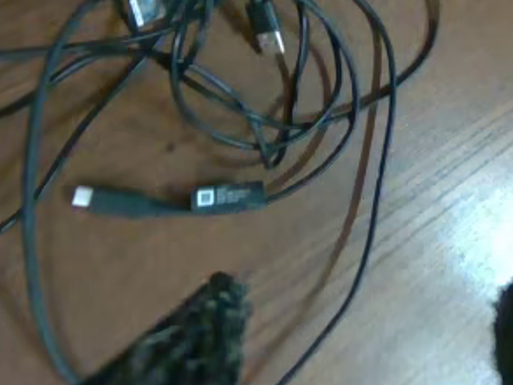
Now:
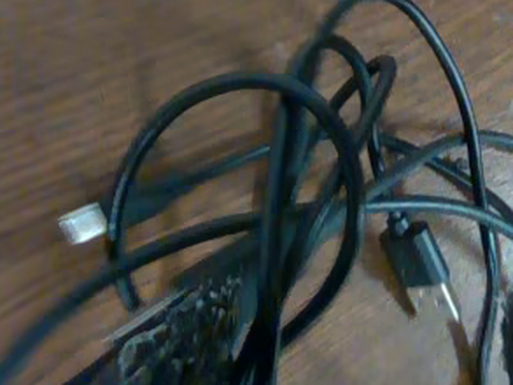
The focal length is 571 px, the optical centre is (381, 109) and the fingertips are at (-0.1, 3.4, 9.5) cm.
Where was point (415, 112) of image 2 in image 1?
out of view
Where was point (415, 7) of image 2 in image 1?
out of view
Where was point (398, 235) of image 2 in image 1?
[255, 3]
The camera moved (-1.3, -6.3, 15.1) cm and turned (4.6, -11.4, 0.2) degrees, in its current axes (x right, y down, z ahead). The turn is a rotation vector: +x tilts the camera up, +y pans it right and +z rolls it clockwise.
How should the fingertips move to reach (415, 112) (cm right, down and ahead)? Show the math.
Same point in image 1: out of view, so can't triangulate
Depth by eye ≈ 17.8 cm
Right of the camera = (x − centre x) × depth ÷ focal length = (415 − 381) × 17.8 ÷ 571 = 1.1 cm
Down from the camera = (y − centre y) × depth ÷ focal length = (112 − 109) × 17.8 ÷ 571 = 0.1 cm
From the fingertips = (right, down, depth) − fingertips = (1.1, 0.1, 17.8) − (-0.1, 3.4, 9.5) = (1.2, -3.3, 8.3) cm
Between the fingers? no
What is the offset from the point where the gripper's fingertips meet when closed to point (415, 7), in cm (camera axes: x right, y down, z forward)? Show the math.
Same point in image 1: out of view, so can't triangulate
Depth by eye ≈ 17.7 cm
Right of the camera = (x − centre x) × depth ÷ focal length = (415 − 381) × 17.7 ÷ 571 = 1.1 cm
Down from the camera = (y − centre y) × depth ÷ focal length = (7 − 109) × 17.7 ÷ 571 = -3.2 cm
From the fingertips = (right, down, depth) − fingertips = (1.1, -3.2, 17.7) − (-0.1, 3.4, 9.5) = (1.2, -6.6, 8.2) cm
Between the fingers? no
